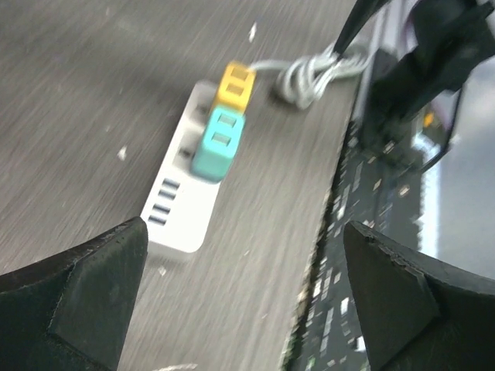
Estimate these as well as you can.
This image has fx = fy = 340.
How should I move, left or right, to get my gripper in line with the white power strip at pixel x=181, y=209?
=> Left.
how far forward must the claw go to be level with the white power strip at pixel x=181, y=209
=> 6.6 centimetres.
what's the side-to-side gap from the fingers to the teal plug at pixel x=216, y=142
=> Left by 2.1 centimetres.
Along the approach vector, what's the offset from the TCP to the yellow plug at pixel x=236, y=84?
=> 14.9 centimetres.
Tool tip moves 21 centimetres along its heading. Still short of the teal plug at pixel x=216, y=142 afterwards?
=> No.
